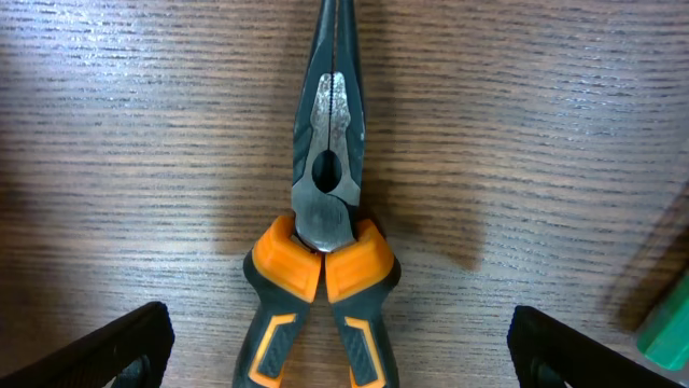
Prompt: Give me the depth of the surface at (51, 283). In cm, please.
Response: About 11.9 centimeters.

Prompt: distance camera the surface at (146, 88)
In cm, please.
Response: About 9.3 centimeters.

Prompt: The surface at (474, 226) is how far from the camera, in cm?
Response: About 10.5 centimeters.

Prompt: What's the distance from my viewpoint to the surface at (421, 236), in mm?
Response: About 107 millimeters.

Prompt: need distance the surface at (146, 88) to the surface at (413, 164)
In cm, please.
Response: About 7.5 centimeters.

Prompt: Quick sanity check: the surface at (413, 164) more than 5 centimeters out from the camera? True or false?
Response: True.

